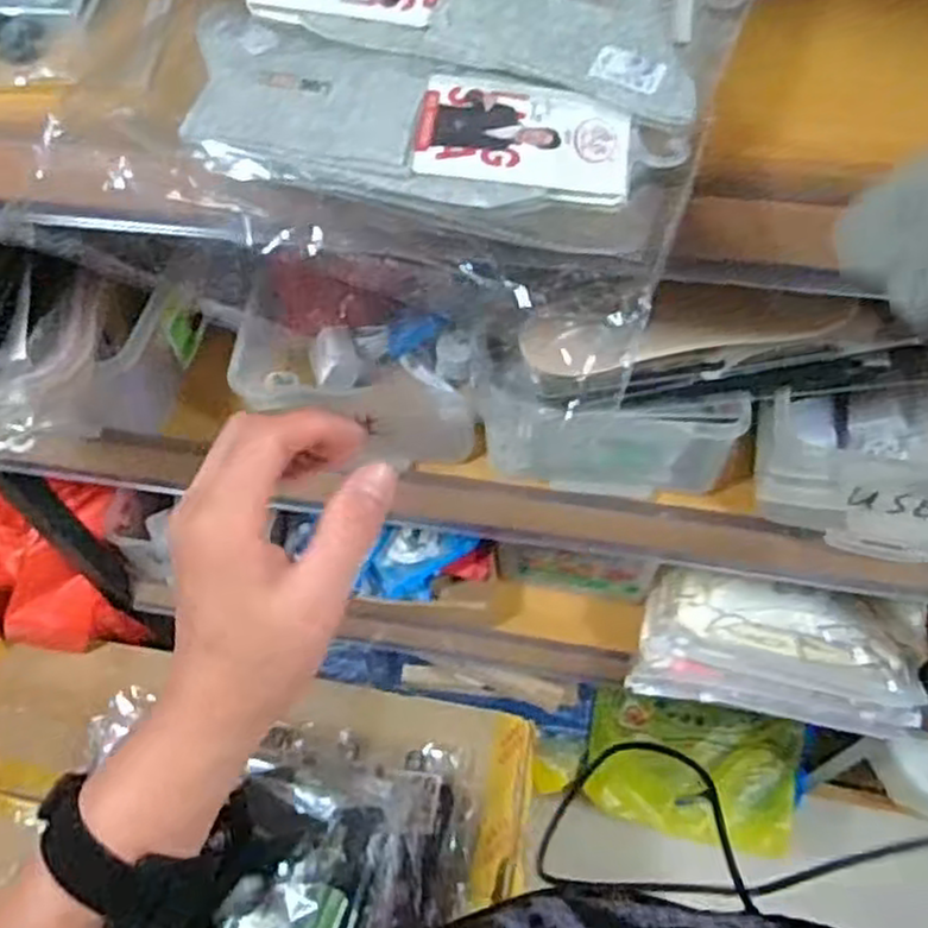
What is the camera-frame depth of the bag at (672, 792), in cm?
123.7
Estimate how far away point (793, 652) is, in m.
0.850
